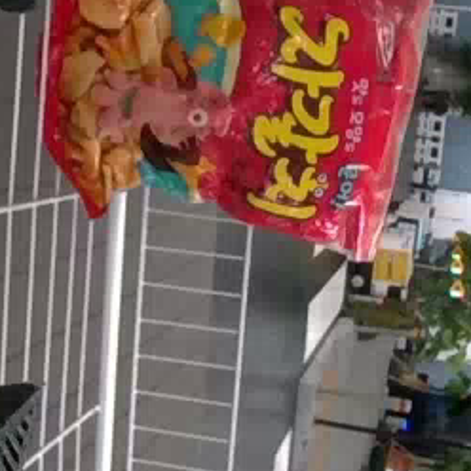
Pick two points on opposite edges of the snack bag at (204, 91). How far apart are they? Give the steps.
Real span ~ 21.3 cm
Edges: (48, 66), (406, 125)
Span in the image = sqrt((406 - 48)**2 + (125 - 66)**2) = 363 px
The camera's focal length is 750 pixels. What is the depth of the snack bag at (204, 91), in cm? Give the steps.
Distance from the camera = focal length * real span / span in the image = 750 * 21.3 / 363 = 44.0 cm
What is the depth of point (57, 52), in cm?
42.0
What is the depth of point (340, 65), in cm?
43.1
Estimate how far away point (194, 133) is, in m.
0.418
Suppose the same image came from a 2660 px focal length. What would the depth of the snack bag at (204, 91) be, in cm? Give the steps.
Distance from the camera = focal length * real span / span in the image = 2660 * 21.3 / 363 = 156.1 cm
